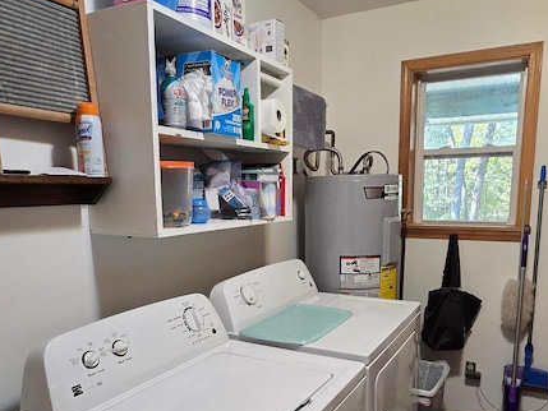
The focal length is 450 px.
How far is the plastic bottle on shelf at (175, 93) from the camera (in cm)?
133.6
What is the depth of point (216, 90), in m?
1.448
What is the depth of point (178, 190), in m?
1.408
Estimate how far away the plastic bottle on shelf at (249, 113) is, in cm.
163.7
